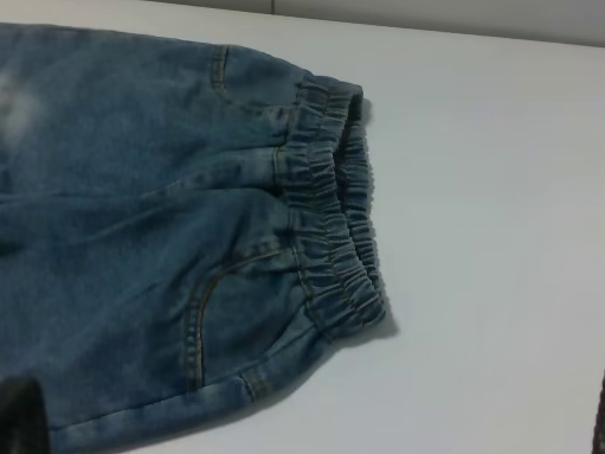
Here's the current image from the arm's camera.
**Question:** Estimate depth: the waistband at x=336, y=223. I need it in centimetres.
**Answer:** It's roughly 48.0cm from the lens.

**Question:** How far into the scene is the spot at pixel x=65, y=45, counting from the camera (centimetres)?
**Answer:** It's roughly 60.6cm from the lens.

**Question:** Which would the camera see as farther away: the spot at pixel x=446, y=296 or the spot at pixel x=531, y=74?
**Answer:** The spot at pixel x=531, y=74, by depth.

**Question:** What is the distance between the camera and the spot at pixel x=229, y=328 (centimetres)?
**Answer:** The depth is 42.2cm.

